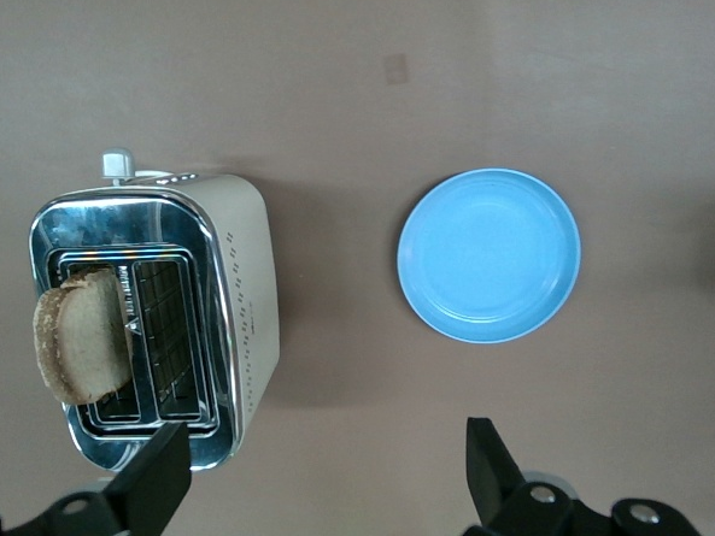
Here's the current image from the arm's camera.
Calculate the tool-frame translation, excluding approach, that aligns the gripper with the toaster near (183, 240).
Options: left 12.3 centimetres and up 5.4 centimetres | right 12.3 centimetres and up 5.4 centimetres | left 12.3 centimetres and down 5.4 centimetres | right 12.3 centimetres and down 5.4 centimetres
left 12.3 centimetres and up 5.4 centimetres
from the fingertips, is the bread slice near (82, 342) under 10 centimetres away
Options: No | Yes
No
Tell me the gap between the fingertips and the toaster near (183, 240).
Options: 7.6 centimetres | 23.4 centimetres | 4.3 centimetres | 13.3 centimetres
23.4 centimetres
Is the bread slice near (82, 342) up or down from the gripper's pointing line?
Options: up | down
down
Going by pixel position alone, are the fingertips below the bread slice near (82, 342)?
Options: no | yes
yes
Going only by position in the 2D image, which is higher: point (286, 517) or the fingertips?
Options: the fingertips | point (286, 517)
the fingertips
